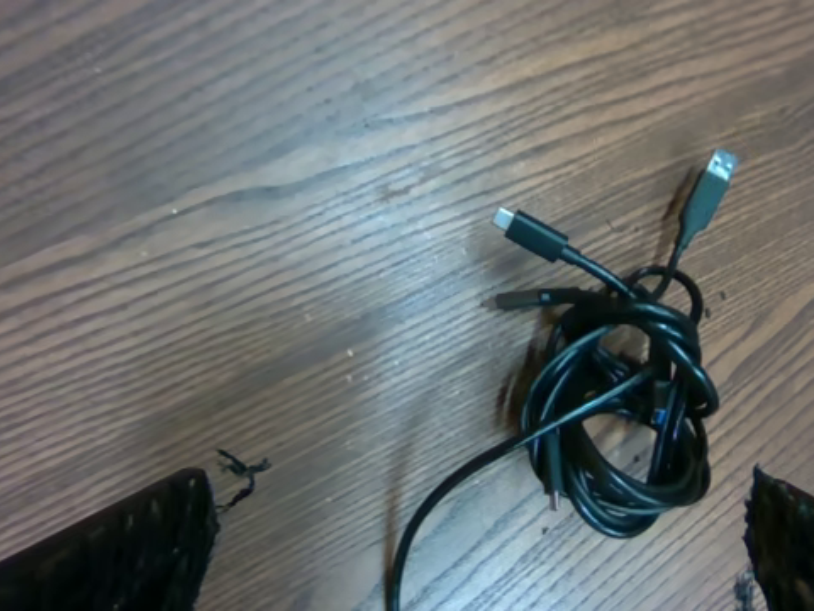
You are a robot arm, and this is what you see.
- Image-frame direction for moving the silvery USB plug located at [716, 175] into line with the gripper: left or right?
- left
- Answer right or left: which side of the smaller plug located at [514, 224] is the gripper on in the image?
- left
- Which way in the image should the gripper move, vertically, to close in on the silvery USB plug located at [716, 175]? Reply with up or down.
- up
